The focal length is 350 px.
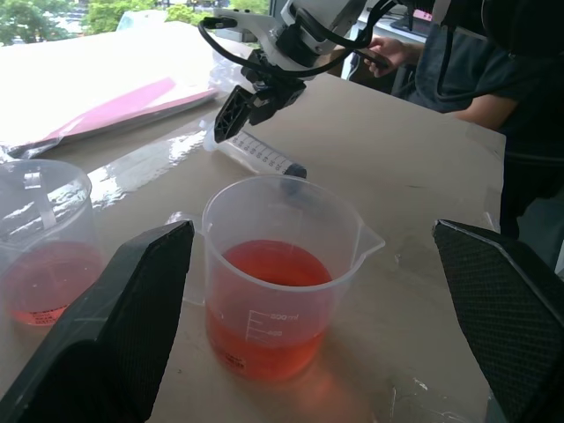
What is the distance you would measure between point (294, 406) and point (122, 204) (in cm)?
23.4

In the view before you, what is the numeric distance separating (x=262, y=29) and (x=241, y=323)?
25.5 cm

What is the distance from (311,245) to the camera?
0.232 meters

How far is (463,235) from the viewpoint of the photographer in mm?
85

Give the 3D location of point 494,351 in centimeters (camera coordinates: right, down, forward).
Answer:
(4.3, 2.8, 7.2)

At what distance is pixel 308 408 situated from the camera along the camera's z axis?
0.215 metres

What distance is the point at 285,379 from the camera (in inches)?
8.91

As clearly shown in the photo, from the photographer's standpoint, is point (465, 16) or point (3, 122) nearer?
point (465, 16)

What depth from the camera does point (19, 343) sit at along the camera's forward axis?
0.729 ft

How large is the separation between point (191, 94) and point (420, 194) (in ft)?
1.158

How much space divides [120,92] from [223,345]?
42.0 centimetres

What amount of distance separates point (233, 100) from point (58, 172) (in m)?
0.176

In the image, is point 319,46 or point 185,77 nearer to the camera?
point 319,46

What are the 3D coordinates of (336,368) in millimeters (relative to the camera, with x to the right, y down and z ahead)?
(35, 106, 238)

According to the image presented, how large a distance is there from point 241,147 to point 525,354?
1.194 ft

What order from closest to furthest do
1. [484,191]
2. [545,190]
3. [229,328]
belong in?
[229,328]
[484,191]
[545,190]

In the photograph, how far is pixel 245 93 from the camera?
340 mm

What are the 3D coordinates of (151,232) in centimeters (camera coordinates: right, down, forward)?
(-3.2, 0.5, 8.4)

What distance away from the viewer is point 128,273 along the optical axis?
0.065 meters

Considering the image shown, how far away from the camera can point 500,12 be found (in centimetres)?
23.0

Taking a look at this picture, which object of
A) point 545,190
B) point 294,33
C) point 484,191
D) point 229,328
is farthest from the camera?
point 545,190

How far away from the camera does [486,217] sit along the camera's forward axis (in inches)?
15.57

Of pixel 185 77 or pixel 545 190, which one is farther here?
pixel 545 190
